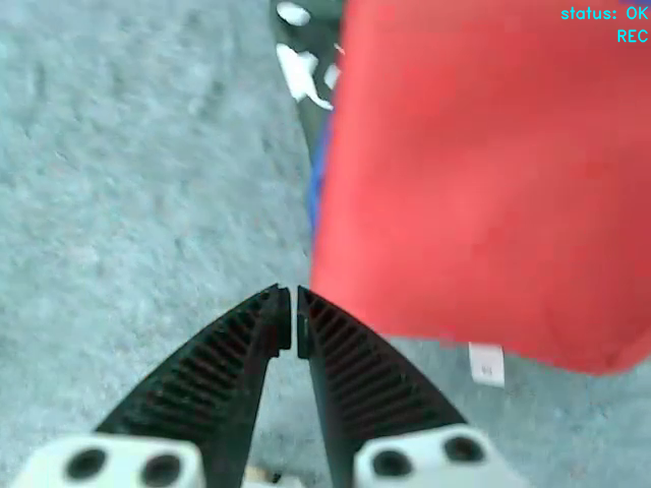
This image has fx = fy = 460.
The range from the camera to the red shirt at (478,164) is 18 cm.
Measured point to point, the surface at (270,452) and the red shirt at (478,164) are 21 cm apart.
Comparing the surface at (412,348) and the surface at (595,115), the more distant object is the surface at (412,348).
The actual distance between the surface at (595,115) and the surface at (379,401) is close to 15 cm.
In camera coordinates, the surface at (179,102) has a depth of 22 cm.
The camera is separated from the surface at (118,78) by 22 cm.
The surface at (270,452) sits 28 cm from the camera.
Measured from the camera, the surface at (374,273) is 20 cm away.
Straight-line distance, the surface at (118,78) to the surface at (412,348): 21 cm.
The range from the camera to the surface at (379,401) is 9 cm.
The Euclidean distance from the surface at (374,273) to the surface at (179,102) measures 12 cm.
